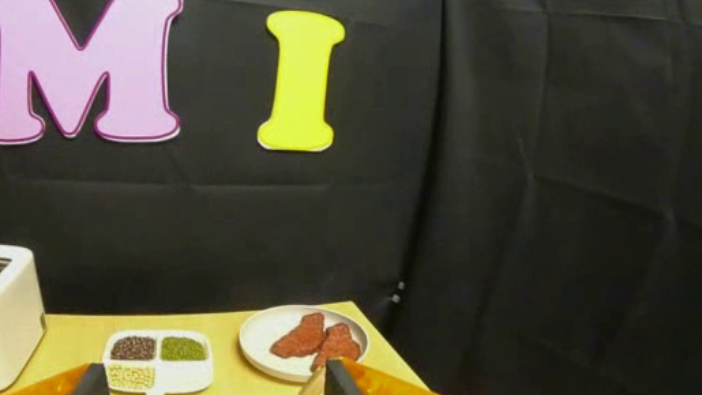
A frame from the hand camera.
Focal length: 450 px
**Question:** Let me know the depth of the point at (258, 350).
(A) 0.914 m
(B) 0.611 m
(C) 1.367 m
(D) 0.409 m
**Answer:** B

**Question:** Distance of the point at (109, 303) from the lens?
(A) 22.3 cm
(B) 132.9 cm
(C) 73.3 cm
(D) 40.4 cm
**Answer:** C

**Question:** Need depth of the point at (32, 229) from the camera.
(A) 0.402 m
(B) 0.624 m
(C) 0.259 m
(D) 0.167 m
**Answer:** B

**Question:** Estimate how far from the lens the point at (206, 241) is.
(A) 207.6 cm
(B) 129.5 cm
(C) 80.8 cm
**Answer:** C

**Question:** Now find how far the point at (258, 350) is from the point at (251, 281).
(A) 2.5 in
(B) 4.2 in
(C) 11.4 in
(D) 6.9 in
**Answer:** C

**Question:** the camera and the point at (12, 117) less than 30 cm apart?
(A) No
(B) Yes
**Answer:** A

